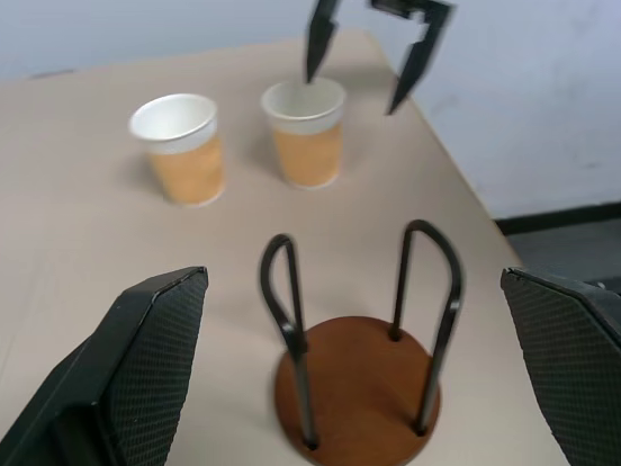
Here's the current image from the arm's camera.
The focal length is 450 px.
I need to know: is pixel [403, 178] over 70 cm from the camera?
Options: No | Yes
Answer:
No
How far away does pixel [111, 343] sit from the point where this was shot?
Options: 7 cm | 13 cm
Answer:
7 cm
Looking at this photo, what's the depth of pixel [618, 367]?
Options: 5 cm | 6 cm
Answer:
6 cm
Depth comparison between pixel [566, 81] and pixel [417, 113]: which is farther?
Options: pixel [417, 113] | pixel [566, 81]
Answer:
pixel [566, 81]
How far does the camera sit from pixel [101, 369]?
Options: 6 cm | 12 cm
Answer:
6 cm
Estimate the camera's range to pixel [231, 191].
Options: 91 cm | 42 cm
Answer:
42 cm
